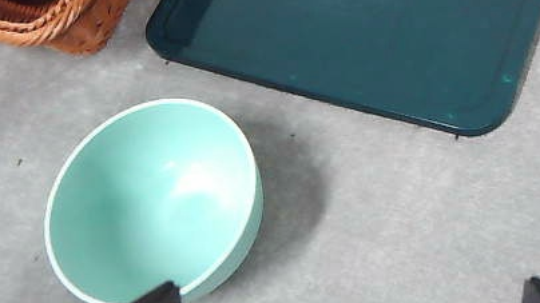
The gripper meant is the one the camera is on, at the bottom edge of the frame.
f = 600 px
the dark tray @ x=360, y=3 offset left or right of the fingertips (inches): 0.2 to the right
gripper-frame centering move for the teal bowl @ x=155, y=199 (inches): 4.9 to the left, 3.7 down
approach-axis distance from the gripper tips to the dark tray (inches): 12.6
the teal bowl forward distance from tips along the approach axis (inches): 9.7
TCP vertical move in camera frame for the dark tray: up
